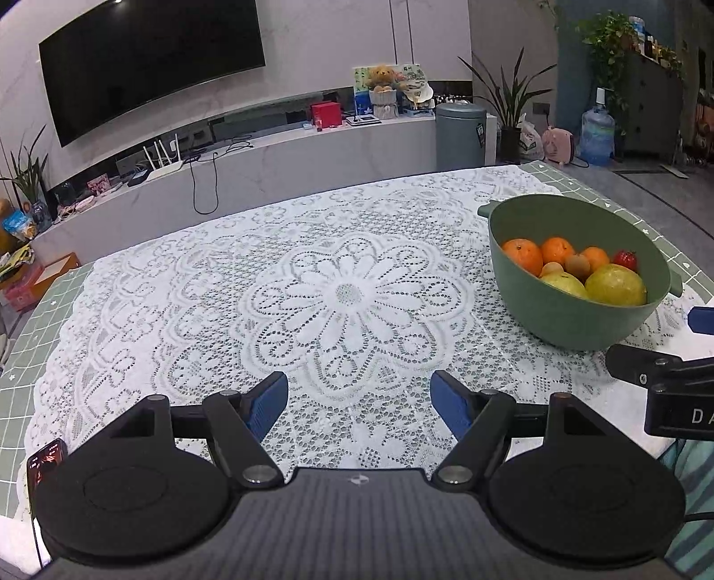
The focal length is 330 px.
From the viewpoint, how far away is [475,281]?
1.162ft

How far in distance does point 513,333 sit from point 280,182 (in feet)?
4.851

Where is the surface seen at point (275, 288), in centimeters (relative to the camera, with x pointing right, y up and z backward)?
(-9.8, 1.2, -38.5)

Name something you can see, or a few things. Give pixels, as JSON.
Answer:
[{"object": "white lace cloth", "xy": [348, 290]}]

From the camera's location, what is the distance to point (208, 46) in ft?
3.718

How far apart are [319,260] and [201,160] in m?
1.359

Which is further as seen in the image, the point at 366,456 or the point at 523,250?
the point at 523,250

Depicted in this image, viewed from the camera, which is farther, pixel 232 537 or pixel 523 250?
pixel 523 250

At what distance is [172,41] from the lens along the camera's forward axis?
41.10 inches

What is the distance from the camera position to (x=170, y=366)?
30.3 centimetres

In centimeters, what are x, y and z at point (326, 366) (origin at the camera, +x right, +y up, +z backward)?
(-2.8, -6.0, -28.8)

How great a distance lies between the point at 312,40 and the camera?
1324 millimetres

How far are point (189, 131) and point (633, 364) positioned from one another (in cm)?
191.3

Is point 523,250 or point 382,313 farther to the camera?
point 382,313

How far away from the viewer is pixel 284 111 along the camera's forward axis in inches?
62.74

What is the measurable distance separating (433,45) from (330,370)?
197.5 centimetres

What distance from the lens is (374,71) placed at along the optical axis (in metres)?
1.478

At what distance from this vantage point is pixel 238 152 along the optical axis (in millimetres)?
1388
